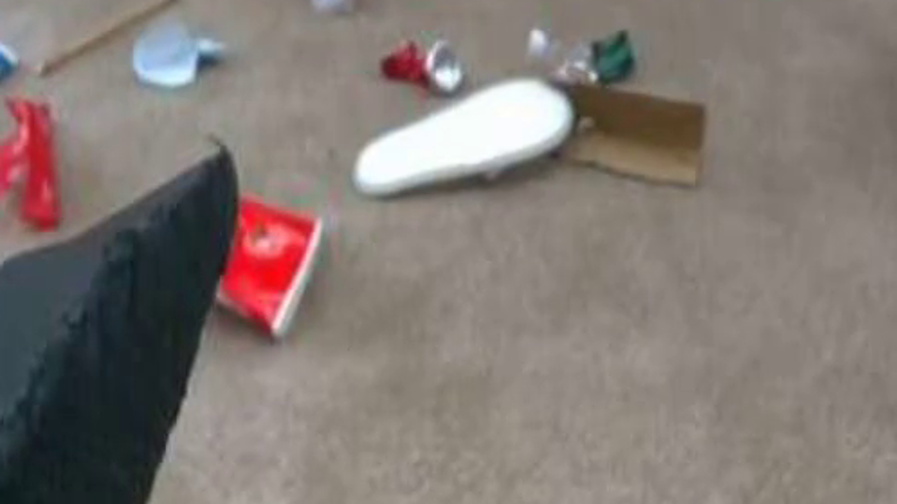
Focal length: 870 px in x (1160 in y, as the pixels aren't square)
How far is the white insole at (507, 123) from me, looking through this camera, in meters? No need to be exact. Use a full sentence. The white insole at (507, 123) appears at a camera distance of 1.00 m.
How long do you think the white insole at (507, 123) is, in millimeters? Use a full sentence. The span of the white insole at (507, 123) along its longest direction is 257 mm.
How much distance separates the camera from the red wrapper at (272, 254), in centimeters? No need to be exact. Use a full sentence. Measured from the camera, the red wrapper at (272, 254) is 84 cm away.
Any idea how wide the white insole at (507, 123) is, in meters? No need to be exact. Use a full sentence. To fit around the white insole at (507, 123), the fingers should spread 0.08 m.
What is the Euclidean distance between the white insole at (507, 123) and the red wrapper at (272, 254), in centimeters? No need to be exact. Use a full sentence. distance from the white insole at (507, 123) to the red wrapper at (272, 254) is roughly 29 cm
